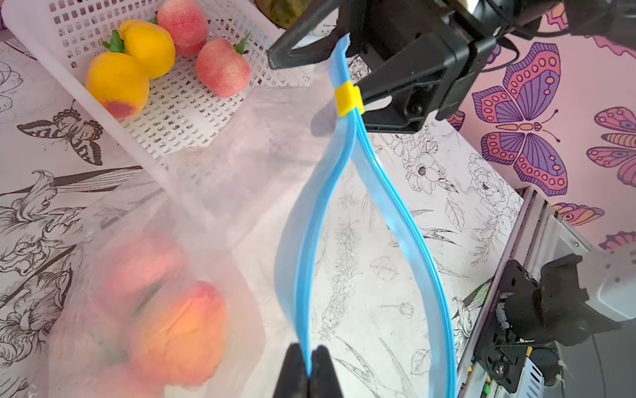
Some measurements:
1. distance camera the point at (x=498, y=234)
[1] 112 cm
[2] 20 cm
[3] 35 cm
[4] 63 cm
[4] 63 cm
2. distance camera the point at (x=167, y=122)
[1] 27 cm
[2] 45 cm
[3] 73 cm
[2] 45 cm
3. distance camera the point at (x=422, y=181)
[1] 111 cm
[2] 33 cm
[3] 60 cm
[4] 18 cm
[3] 60 cm
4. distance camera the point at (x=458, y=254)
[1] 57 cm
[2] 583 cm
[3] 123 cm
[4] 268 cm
[1] 57 cm
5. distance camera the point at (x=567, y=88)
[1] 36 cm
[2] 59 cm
[2] 59 cm
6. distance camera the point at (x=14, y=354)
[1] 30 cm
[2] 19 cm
[1] 30 cm
